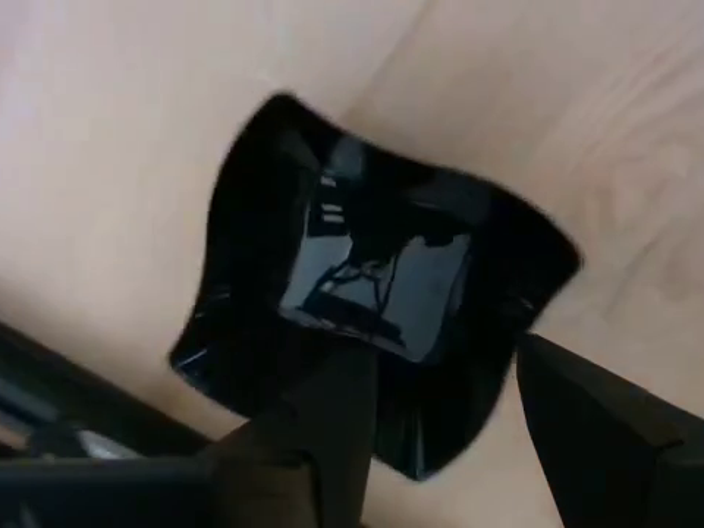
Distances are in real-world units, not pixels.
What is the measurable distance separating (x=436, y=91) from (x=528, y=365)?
0.262 ft

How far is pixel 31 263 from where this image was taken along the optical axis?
0.170 meters

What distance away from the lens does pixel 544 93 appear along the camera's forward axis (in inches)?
5.00

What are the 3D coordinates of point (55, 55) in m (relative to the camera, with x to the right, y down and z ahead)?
(-0.084, -0.060, 0.144)

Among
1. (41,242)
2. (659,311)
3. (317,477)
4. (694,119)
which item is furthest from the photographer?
(41,242)

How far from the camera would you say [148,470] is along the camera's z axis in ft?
0.121

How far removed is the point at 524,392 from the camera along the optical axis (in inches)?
3.78

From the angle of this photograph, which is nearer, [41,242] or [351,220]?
[351,220]

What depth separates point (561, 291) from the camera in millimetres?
146

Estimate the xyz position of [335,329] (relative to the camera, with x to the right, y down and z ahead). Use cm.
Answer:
(-0.4, 1.9, 13.8)

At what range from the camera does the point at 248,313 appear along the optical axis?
142mm

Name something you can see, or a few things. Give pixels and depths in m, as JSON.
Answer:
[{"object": "square plate", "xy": [371, 286], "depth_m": 0.135}]

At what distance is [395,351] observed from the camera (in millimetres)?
137

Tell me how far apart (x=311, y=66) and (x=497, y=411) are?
13.0 centimetres

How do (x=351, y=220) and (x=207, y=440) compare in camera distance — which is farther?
(x=207, y=440)

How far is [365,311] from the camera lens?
0.136 metres

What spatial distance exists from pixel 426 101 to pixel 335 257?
5.1 cm

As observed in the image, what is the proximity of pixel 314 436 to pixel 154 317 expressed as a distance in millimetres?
125
